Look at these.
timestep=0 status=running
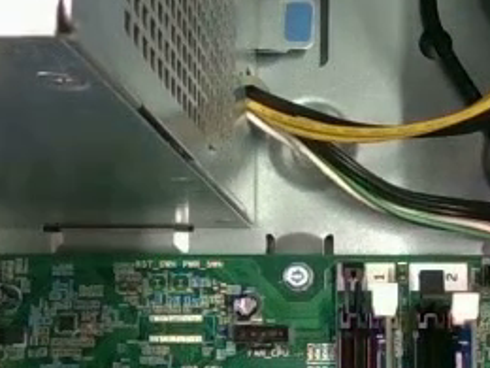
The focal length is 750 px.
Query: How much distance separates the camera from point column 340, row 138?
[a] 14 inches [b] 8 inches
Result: [b] 8 inches
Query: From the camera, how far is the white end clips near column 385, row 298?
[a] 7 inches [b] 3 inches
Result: [a] 7 inches
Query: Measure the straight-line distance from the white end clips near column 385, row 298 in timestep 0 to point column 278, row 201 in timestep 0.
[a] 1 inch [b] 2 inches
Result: [b] 2 inches
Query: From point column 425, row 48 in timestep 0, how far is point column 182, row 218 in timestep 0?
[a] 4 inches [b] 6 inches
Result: [a] 4 inches
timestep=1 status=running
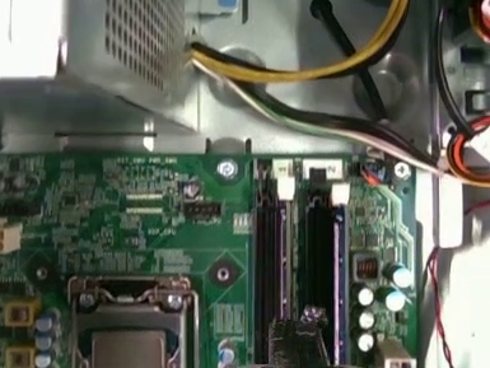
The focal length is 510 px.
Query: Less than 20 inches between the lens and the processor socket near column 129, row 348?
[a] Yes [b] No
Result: [a] Yes
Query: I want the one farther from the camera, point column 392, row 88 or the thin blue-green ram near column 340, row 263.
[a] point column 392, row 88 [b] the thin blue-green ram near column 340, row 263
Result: [a] point column 392, row 88
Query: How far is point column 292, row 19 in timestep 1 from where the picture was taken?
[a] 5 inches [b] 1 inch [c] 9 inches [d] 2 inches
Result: [c] 9 inches
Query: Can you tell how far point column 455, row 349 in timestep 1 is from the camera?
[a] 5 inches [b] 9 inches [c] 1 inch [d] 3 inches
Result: [b] 9 inches
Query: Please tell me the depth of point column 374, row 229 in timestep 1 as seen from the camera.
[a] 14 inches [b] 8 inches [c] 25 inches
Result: [b] 8 inches
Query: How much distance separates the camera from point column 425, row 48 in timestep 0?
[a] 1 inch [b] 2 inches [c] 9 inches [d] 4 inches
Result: [c] 9 inches
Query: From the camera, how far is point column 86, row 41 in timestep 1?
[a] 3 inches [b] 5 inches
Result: [a] 3 inches
